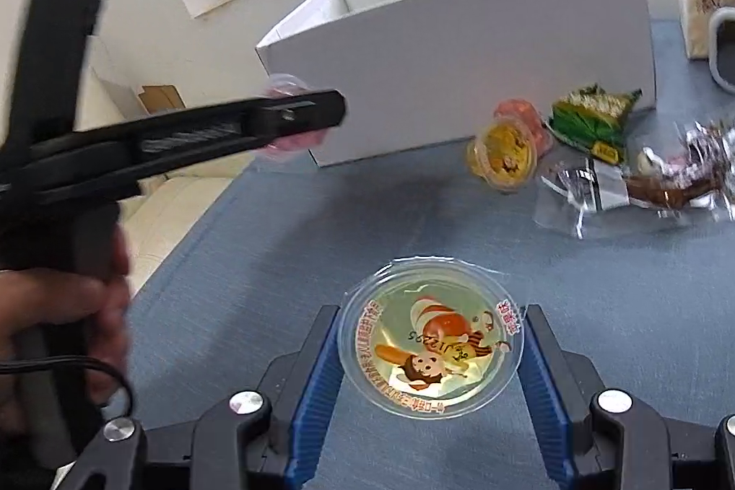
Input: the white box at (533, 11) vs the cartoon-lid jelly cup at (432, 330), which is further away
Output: The white box.
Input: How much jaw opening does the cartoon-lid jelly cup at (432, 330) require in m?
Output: 0.045 meters.
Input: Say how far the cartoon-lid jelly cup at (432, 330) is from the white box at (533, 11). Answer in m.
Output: 0.232 meters.
